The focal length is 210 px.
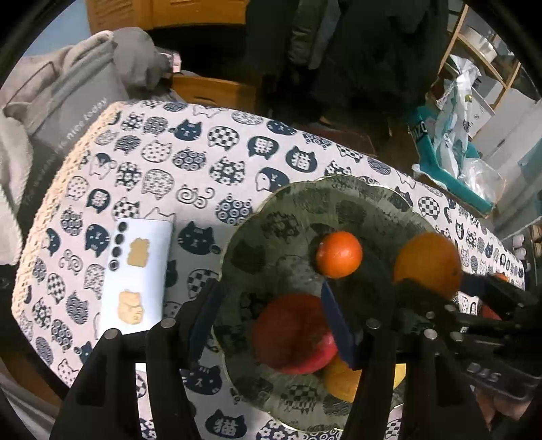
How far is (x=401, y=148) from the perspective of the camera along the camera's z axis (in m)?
0.452

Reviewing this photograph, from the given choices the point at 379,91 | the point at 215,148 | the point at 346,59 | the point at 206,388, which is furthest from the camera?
the point at 379,91

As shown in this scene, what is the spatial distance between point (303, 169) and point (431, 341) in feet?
0.714

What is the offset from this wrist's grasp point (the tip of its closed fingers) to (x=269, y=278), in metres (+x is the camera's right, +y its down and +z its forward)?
(0.000, 0.016, 0.075)

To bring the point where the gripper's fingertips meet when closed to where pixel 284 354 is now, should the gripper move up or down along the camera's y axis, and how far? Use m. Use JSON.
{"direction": "down", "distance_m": 0.052}

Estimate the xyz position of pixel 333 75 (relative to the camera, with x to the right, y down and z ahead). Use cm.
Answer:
(13.0, -30.9, 32.1)

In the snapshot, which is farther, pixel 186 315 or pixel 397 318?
pixel 397 318

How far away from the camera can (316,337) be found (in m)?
0.126

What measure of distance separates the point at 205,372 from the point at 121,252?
0.483 feet

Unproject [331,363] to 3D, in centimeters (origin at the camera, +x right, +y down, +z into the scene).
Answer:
(5.2, 11.4, 14.4)

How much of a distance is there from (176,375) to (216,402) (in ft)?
0.485

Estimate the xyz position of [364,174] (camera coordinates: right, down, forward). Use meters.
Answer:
(0.126, -0.072, 0.248)

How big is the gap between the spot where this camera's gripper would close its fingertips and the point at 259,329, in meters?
0.043

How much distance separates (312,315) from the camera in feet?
0.443

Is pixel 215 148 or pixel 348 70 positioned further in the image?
pixel 348 70

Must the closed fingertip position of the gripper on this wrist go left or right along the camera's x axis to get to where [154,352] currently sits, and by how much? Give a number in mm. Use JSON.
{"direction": "left", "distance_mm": 40}

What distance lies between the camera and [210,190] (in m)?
0.224

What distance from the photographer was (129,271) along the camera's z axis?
6.77 inches

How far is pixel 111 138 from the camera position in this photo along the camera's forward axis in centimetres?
21.5

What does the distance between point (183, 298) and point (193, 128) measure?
0.683 ft

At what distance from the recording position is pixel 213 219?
21.7 cm

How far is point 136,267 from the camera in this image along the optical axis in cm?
17.6

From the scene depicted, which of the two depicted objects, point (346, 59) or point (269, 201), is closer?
point (269, 201)

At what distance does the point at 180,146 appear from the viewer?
0.231 metres

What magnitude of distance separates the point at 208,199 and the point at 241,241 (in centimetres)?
6.1

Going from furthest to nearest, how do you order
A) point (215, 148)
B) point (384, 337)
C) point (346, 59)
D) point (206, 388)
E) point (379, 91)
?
1. point (379, 91)
2. point (346, 59)
3. point (215, 148)
4. point (206, 388)
5. point (384, 337)

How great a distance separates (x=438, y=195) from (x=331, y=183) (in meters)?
0.193
